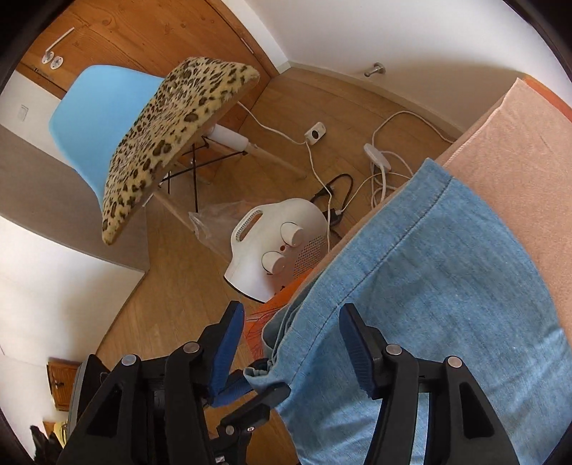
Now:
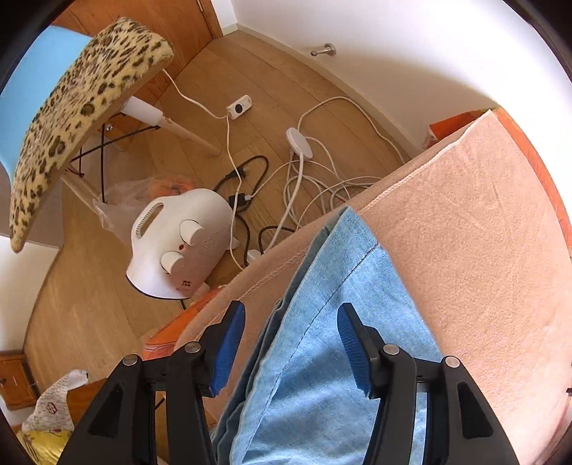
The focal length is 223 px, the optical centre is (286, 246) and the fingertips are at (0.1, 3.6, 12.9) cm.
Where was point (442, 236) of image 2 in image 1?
[512, 179]
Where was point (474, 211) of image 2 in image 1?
[530, 157]
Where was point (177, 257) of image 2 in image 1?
[279, 256]
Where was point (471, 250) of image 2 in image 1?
[538, 188]
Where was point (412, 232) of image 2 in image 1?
[487, 177]
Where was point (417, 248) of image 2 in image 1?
[495, 189]
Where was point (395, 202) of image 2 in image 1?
[467, 157]
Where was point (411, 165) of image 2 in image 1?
[471, 130]
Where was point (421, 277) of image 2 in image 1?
[505, 212]
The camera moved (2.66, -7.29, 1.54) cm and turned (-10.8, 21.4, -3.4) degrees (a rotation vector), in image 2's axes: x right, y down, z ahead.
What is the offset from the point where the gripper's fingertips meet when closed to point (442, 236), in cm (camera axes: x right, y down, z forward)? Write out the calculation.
In image 1: (512, 179)
Lens distortion: too large to triangulate
Estimated depth ≈ 16.1 cm
Right of the camera ≈ 13.7 cm
Down from the camera ≈ -0.8 cm
Offset = (right, down, depth) − fingertips = (13.7, -0.8, 16.1) − (0.1, 3.6, 12.9) = (13.6, -4.4, 3.2) cm
If I closed now, would that point be between the fingertips? no
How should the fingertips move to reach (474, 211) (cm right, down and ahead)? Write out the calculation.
In image 1: (530, 157)
Lens distortion: too large to triangulate
Estimated depth ≈ 16.0 cm
Right of the camera ≈ 18.7 cm
Down from the camera ≈ -3.5 cm
Offset = (right, down, depth) − fingertips = (18.7, -3.5, 16.0) − (0.1, 3.6, 12.9) = (18.6, -7.1, 3.1) cm
If I closed now, would that point be between the fingertips? no
